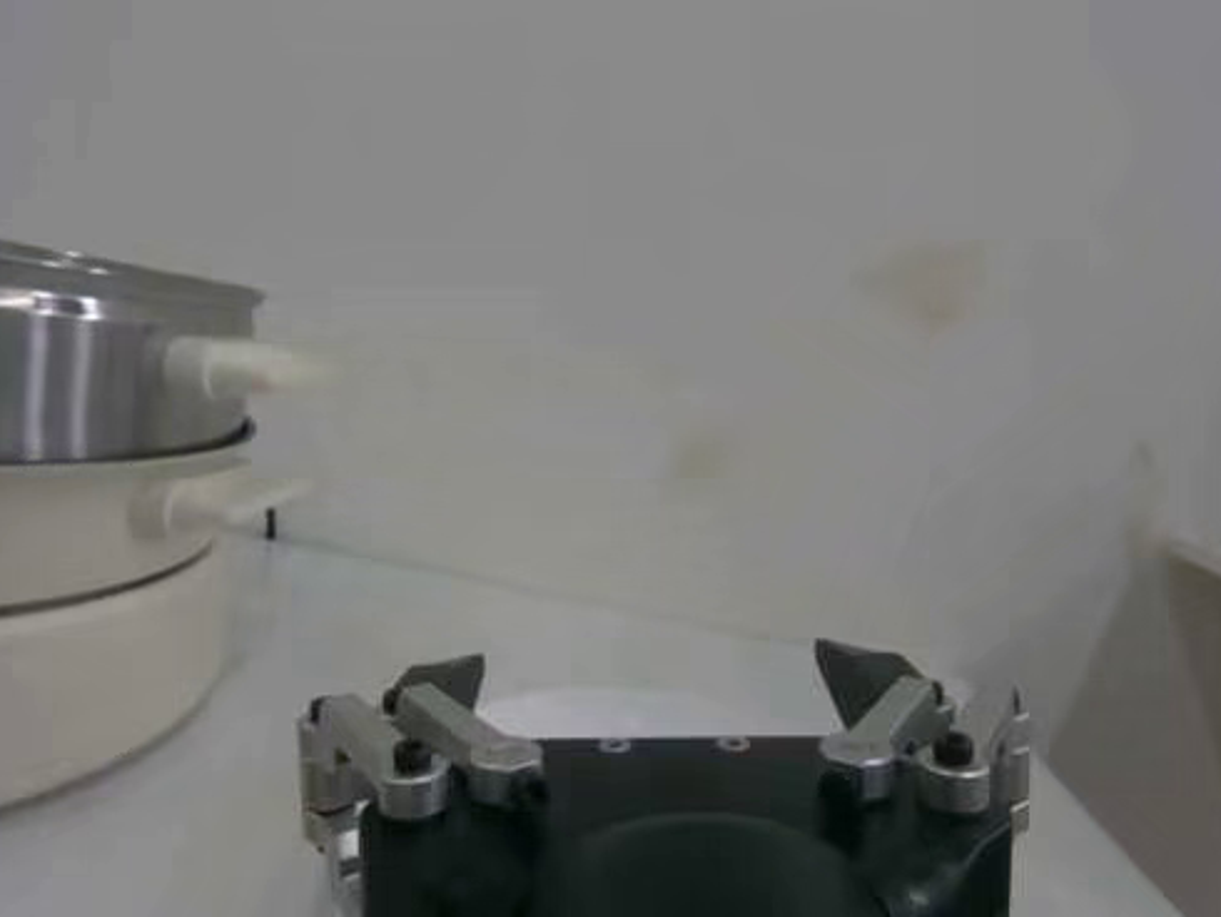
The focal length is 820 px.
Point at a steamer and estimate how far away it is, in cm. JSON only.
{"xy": [3, 514], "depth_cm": 29.4}
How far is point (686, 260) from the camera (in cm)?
66.9
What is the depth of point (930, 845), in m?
0.139
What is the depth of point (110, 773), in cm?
37.1
